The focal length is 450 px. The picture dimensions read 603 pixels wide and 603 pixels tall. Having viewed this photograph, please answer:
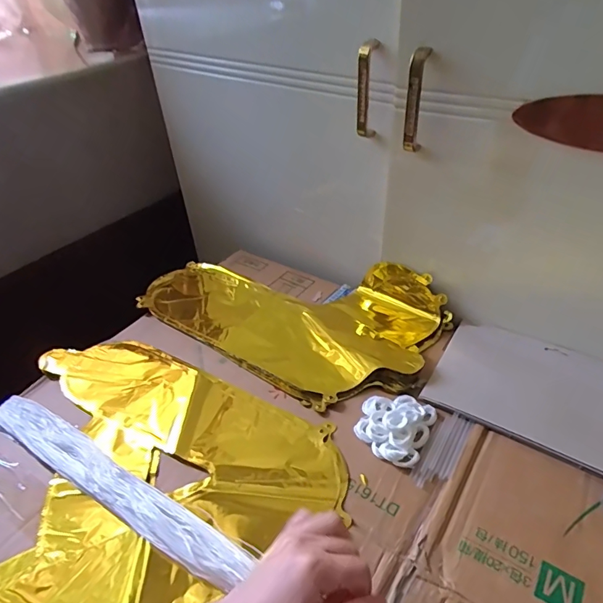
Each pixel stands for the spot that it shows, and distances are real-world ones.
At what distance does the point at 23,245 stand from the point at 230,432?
68.1 cm

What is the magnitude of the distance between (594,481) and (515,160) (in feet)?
1.143

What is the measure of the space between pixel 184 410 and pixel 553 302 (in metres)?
0.480

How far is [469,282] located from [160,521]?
1.518ft

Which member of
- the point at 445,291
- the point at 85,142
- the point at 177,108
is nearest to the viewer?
the point at 445,291

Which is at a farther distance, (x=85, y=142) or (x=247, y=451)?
(x=85, y=142)

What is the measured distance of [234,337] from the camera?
623mm

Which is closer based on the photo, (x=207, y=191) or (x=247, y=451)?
(x=247, y=451)

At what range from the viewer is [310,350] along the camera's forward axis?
579 millimetres

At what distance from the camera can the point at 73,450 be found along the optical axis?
18.38 inches

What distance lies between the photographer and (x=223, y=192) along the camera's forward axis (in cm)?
97.5

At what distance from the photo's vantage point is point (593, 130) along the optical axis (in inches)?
17.02

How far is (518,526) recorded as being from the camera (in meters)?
0.399

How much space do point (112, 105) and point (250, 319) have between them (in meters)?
0.601

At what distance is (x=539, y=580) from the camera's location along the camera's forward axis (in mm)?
363

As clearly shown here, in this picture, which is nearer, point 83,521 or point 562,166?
point 83,521

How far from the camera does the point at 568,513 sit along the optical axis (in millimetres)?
407

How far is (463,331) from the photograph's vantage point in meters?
0.611

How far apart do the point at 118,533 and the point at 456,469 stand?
0.332m

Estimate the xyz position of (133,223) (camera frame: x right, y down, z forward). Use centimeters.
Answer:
(-35.9, -16.6, 98.5)

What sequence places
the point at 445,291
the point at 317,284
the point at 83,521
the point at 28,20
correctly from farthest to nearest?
the point at 28,20 → the point at 317,284 → the point at 445,291 → the point at 83,521

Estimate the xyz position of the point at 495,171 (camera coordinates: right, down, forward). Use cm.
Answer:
(22.3, -14.8, 52.6)

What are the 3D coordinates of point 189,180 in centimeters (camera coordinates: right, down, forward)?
(-23.0, -24.6, 94.6)
